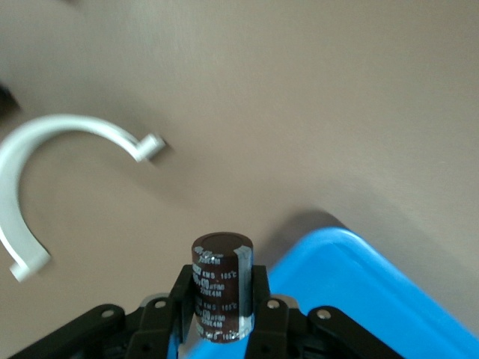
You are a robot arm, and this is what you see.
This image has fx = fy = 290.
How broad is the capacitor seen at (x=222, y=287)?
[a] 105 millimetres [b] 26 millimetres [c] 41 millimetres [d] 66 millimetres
b
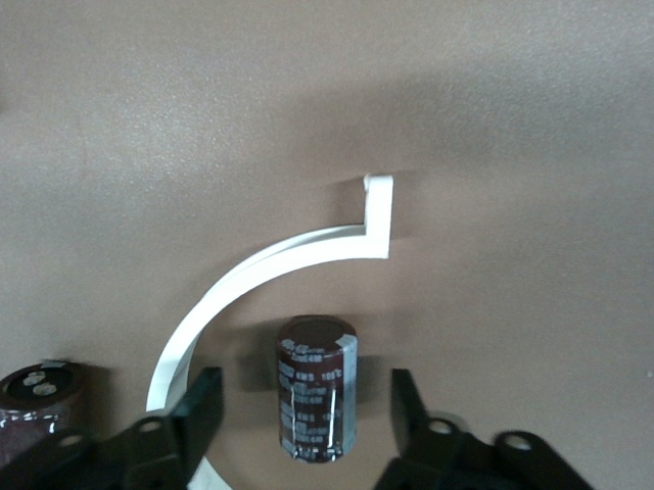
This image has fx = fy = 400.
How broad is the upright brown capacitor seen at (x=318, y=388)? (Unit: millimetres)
27 millimetres
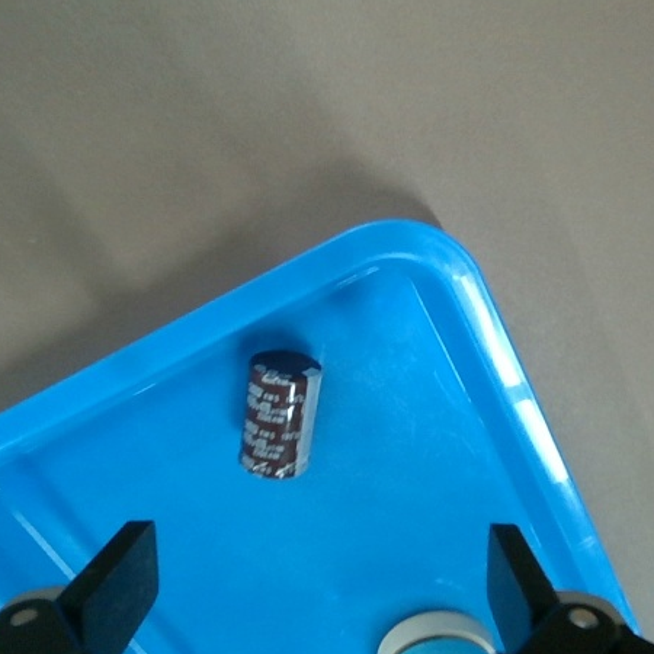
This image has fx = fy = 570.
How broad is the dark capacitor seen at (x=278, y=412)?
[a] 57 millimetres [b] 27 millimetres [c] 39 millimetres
b
